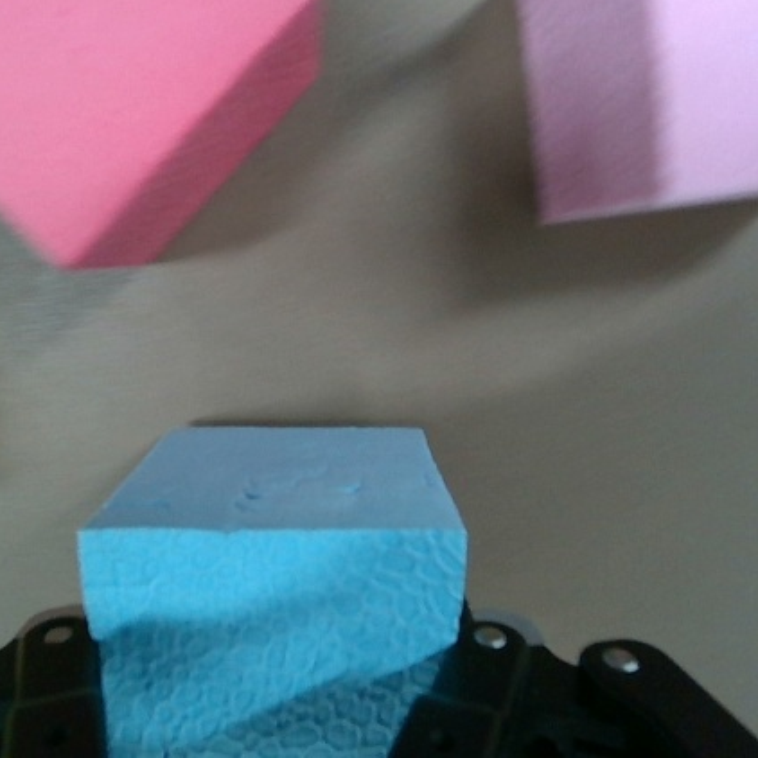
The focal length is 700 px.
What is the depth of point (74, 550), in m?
0.175
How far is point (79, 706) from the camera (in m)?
0.090
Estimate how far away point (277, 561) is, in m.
0.105
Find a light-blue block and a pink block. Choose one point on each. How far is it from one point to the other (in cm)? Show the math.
Light-blue block: pixel (266, 568), depth ~ 10.5 cm
Pink block: pixel (90, 52), depth ~ 10.6 cm
Difference across the image ~ 8.3 cm
Depth difference = 10.6 - 10.5 = 0.1 cm
Distance = sqrt(difference across the image**2 + depth difference**2) = sqrt(8.3**2 + 0.1**2) = 8.3 cm
